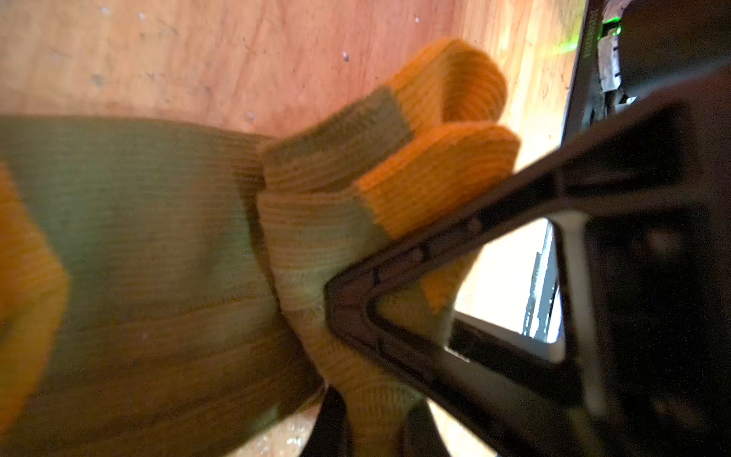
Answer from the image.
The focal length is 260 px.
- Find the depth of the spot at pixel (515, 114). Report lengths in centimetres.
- About 14.7 cm
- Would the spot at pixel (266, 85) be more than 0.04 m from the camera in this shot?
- Yes
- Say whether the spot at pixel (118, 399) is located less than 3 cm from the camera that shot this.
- No
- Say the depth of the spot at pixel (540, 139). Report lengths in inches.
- About 6.5 in
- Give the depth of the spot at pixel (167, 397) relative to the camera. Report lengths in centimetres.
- About 6.6 cm
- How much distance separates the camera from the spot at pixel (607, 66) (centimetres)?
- About 18.0 cm
